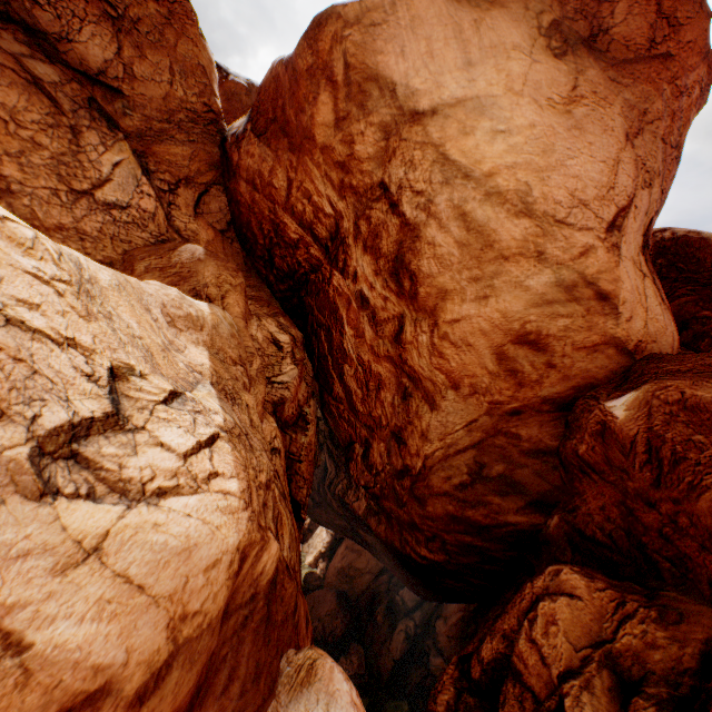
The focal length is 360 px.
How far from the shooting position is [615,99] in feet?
39.5

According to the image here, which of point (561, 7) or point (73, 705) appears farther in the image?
point (561, 7)

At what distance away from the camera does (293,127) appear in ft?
44.9

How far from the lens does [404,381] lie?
13297mm

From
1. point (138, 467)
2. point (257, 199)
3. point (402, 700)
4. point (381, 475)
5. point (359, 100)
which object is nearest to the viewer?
point (138, 467)

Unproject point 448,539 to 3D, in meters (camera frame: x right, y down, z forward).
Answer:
(3.63, 7.16, 13.93)

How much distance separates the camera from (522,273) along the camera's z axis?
10961mm

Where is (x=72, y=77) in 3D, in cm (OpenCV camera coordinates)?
(-1047, -1030, 1316)

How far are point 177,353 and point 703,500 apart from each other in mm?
13381

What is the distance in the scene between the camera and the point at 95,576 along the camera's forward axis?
4102mm

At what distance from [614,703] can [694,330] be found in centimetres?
2186

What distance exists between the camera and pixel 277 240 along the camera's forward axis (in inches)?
677

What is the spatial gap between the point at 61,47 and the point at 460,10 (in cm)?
1471

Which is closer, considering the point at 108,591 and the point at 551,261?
the point at 108,591

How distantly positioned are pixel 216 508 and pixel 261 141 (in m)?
15.5

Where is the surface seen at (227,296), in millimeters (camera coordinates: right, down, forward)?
(-4667, -2162, 12930)

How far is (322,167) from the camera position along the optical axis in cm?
1345

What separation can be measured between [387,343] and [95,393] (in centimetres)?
955

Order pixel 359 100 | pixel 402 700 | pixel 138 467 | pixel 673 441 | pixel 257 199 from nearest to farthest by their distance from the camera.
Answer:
pixel 138 467 < pixel 673 441 < pixel 359 100 < pixel 257 199 < pixel 402 700

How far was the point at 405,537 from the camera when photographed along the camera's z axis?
15812 mm

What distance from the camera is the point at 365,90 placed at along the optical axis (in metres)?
11.5

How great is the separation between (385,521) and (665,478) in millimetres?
11058

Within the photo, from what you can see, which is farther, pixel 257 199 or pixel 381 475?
pixel 257 199
